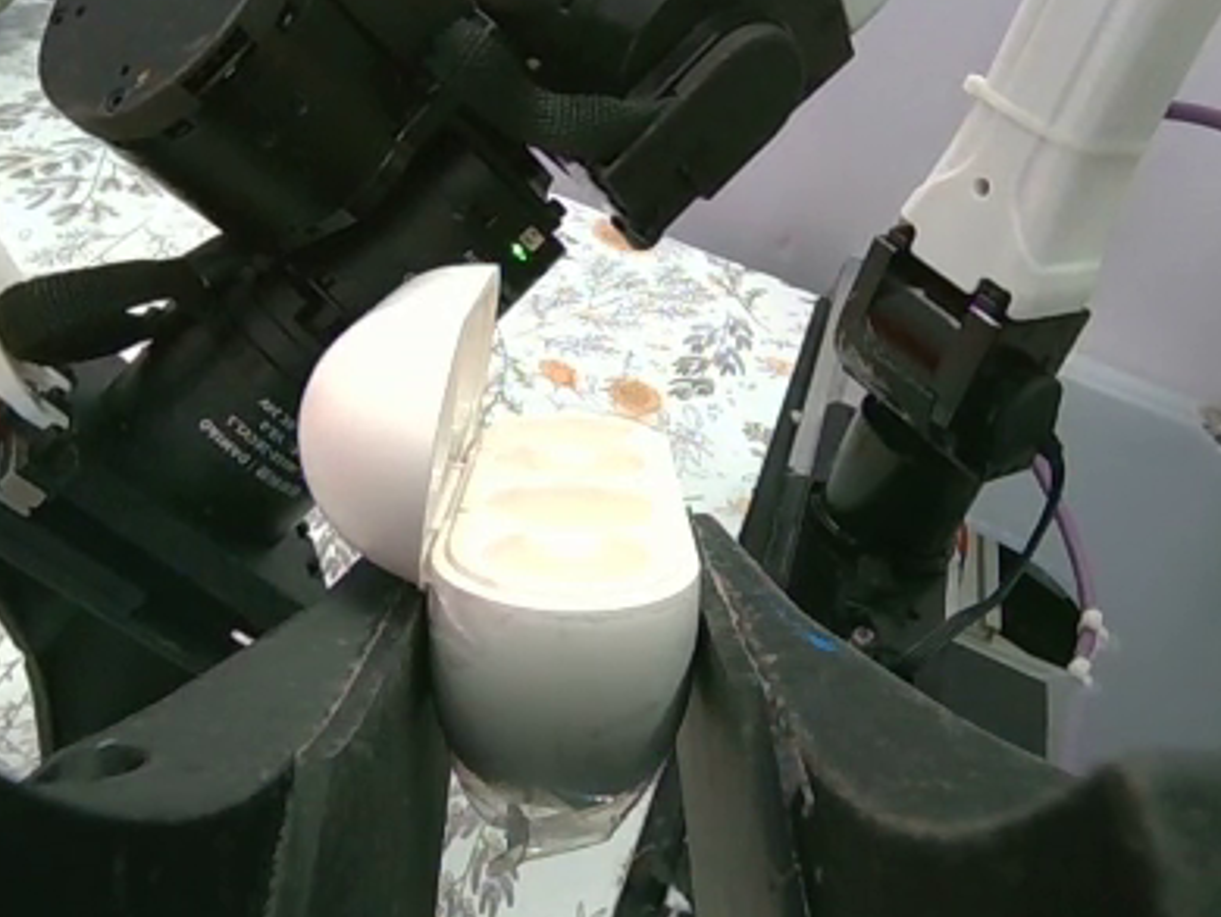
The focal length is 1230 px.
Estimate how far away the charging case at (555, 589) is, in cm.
11.6
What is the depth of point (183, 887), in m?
0.047
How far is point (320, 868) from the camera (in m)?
0.067
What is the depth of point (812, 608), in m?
0.499
